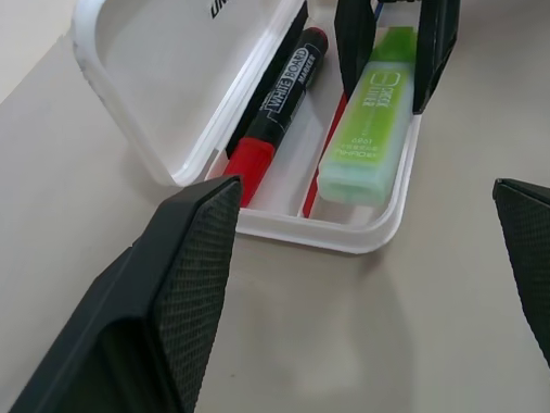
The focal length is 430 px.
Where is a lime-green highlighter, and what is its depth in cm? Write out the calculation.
Pixel: (373, 116)
Edges: (346, 107), (408, 125)
Apparent size = sqrt((408 - 346)**2 + (125 - 107)**2) = 65 px
True size ~ 2.5 cm
Depth = focal length * true size / apparent size = 430 * 2.5 / 65 = 16.5 cm
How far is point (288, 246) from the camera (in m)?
0.196
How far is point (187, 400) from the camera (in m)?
0.067
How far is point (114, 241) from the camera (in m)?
0.214
